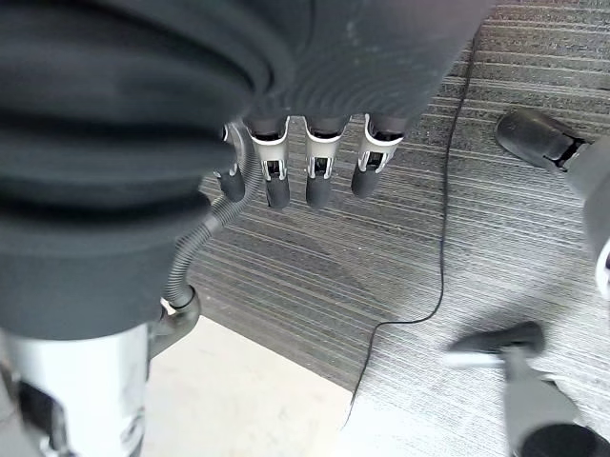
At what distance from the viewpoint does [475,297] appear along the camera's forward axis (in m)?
0.603

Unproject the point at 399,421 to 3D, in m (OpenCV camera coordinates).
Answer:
(0.280, 0.455, 0.775)

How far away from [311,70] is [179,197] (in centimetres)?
4.3

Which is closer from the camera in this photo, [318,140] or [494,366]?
[318,140]

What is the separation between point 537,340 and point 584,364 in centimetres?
8.4

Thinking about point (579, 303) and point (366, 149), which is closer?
point (366, 149)

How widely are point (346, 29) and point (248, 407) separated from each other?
799mm

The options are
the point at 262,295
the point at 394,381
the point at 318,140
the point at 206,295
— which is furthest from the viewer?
the point at 206,295

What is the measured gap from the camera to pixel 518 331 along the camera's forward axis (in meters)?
0.582

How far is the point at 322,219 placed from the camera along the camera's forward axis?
0.708 metres

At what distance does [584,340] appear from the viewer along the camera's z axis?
532 millimetres

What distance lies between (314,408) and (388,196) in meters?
0.541

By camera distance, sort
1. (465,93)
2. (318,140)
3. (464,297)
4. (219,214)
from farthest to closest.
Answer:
1. (464,297)
2. (465,93)
3. (219,214)
4. (318,140)

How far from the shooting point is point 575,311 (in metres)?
0.527

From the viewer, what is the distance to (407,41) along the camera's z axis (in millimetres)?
66

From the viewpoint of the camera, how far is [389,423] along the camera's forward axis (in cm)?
79.2

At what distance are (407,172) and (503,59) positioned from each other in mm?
220

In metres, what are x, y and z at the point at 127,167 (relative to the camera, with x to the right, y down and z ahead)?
(-0.027, -0.013, 0.049)

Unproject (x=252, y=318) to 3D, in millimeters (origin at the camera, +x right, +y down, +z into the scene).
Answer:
(-120, 228, 922)

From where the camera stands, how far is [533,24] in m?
0.439

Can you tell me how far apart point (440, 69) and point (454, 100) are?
540 mm

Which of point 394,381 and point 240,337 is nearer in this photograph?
point 394,381

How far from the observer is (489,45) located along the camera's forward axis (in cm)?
47.2
